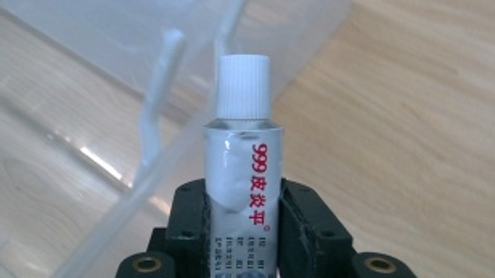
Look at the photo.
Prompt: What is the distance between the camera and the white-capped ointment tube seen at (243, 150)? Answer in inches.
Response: 3.4in.

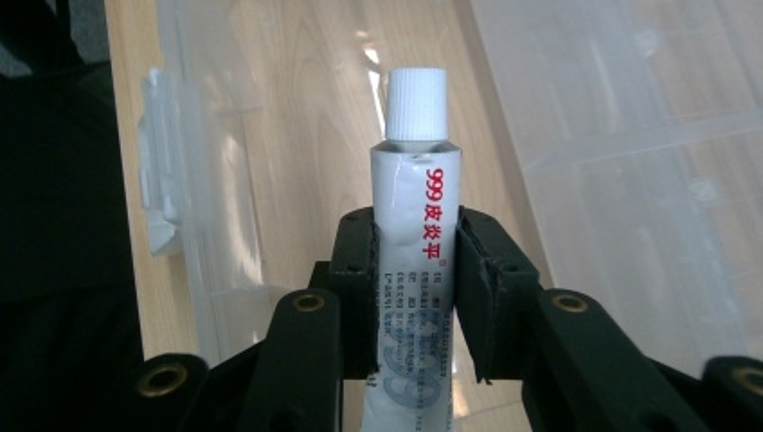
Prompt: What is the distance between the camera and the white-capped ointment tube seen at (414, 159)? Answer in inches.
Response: 3.4in.

